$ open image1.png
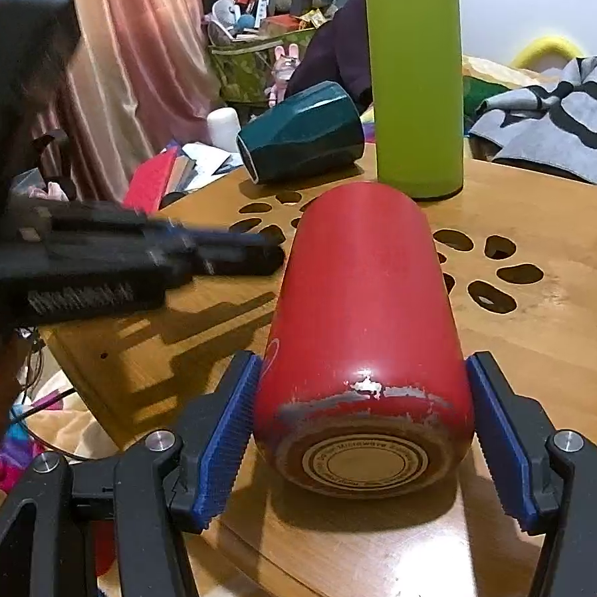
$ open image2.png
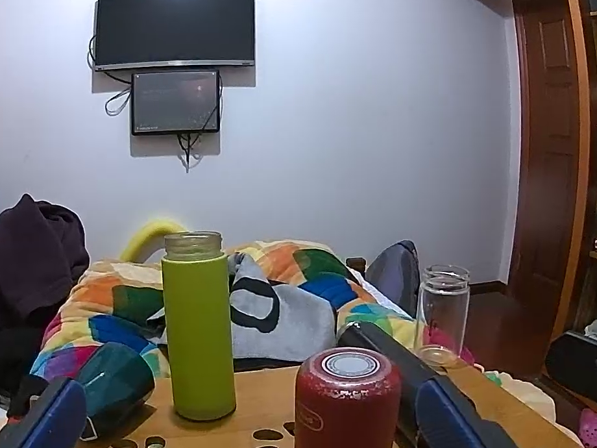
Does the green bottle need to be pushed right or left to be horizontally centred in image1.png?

left

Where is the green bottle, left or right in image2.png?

left

